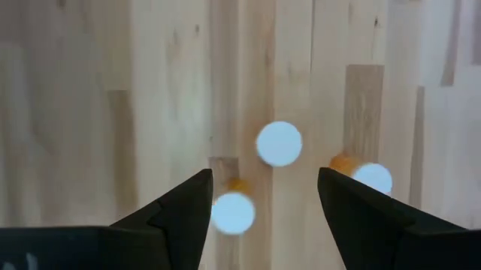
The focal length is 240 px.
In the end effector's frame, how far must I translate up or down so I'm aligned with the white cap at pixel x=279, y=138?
2.6 cm down

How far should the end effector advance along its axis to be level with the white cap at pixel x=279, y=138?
around 12.5 cm

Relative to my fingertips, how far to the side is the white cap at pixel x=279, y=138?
2.5 cm to the right

